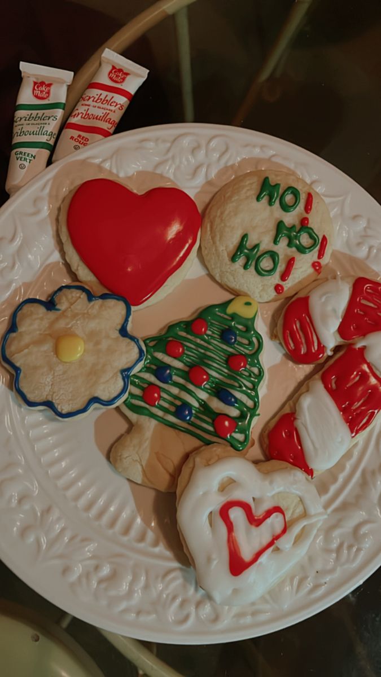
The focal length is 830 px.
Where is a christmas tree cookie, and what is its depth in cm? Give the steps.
Location: (192, 392)
Edge pixels: (134, 479), (254, 300)
Size in pixels = √((254 − 134)² + (479 − 300)²) = 216 px
Physical size ≈ 10.9 cm
Distance from the camera = focal length × physical size ÷ size in pixels = 830 × 10.9 ÷ 216 = 41.9 cm
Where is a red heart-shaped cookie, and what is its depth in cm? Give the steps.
Location: (132, 236)
Edge pixels: (67, 216), (191, 250)
Size in pixels = √((191 − 67)² + (250 − 216)²) = 129 px
Physical size ≈ 6.4 cm
Distance from the camera = focal length × physical size ÷ size in pixels = 830 × 6.4 ÷ 129 = 41.2 cm
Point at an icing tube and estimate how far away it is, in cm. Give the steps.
Location: (35, 122)
Edge pixels: (11, 193), (49, 67)
Size in pixels = √((49 − 11)² + (193 − 67)²) = 132 px
Physical size ≈ 7.1 cm
Distance from the camera = focal length × physical size ÷ size in pixels = 830 × 7.1 ÷ 132 = 44.6 cm
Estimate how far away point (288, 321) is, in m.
0.430
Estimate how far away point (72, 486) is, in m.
0.424
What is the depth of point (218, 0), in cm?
49.6
